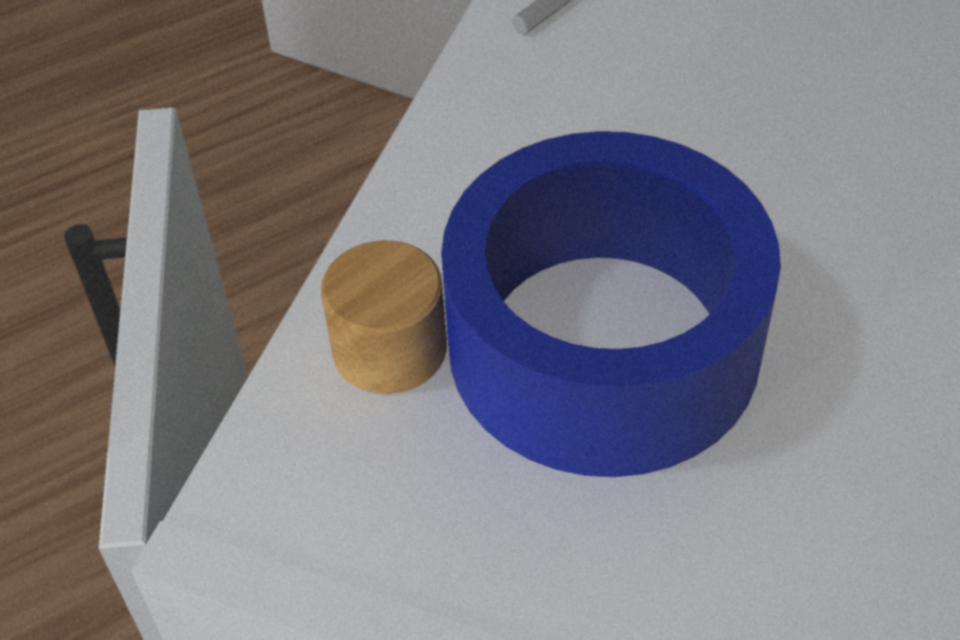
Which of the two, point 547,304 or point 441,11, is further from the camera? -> point 441,11
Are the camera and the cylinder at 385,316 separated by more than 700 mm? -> No
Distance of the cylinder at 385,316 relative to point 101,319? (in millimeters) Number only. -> 202
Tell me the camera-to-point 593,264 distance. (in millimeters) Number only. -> 485
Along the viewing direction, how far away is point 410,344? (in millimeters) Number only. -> 435
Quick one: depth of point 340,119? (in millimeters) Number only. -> 821
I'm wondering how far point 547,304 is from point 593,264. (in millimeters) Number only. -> 24
